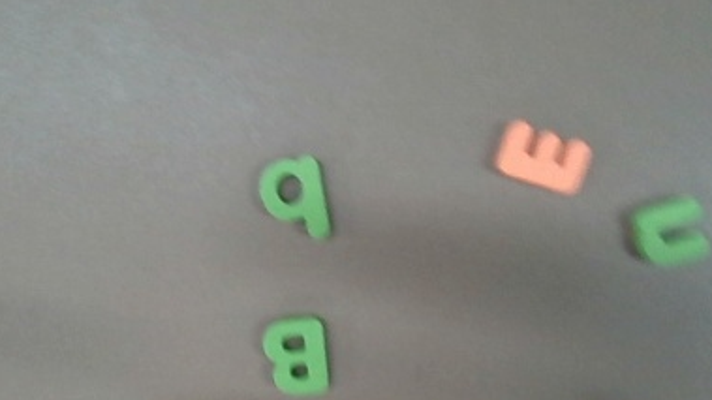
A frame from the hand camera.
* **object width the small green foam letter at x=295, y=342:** 2.3 cm.
